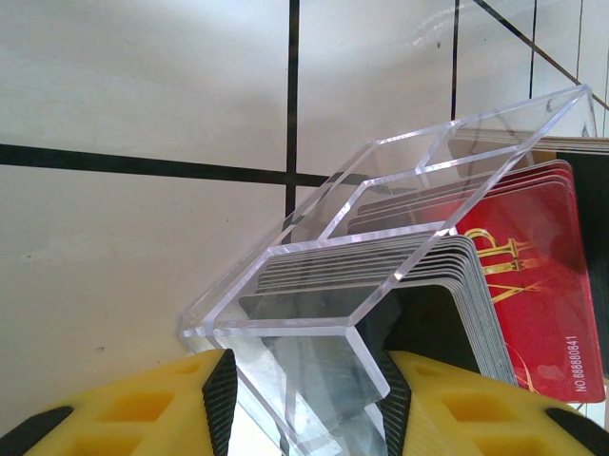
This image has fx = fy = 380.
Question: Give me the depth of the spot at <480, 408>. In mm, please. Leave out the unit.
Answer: 70

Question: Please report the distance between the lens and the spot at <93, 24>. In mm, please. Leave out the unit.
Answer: 81

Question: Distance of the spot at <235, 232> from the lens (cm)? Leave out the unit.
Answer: 10.7

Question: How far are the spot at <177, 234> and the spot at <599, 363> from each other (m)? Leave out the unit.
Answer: 0.126

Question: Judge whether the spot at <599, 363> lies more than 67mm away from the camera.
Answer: yes

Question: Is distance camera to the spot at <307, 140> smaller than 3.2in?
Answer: no

